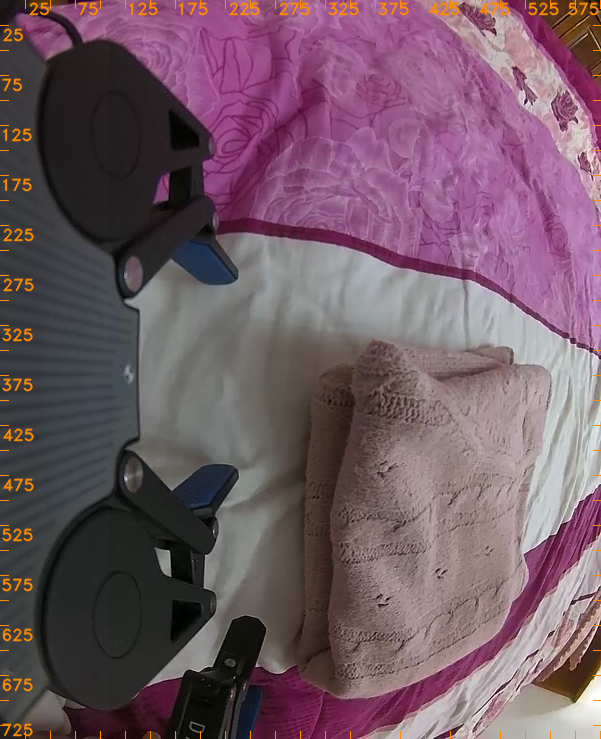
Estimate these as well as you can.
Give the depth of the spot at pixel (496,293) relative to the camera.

~10.5 inches

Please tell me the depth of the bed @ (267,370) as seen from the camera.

~6.7 inches

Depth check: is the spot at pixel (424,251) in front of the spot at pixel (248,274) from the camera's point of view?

nope

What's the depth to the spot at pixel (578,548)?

~20.9 inches

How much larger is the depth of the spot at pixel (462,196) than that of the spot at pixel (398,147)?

~1.7 inches

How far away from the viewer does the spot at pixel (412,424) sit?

~4.9 inches

